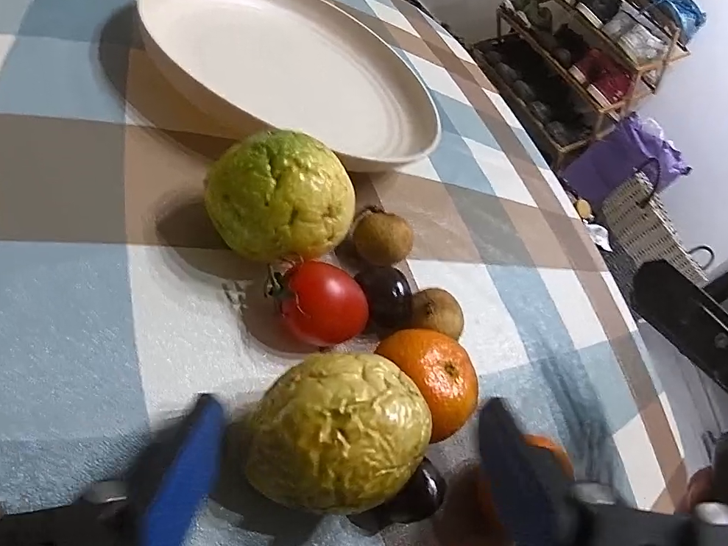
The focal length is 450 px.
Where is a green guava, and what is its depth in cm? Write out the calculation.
Pixel: (277, 192)
Edge pixels: (217, 230), (343, 167)
Size in the image = sqrt((343 - 217)^2 + (230 - 167)^2) = 141 px
Real size: about 4.6 cm
Distance = focal length * real size / size in the image = 450 * 4.6 / 141 = 14.7 cm
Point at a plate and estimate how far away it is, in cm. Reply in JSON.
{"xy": [260, 52], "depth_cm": 24.8}
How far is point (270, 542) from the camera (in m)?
0.115
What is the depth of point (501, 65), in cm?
156.6
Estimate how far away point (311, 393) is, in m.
0.102
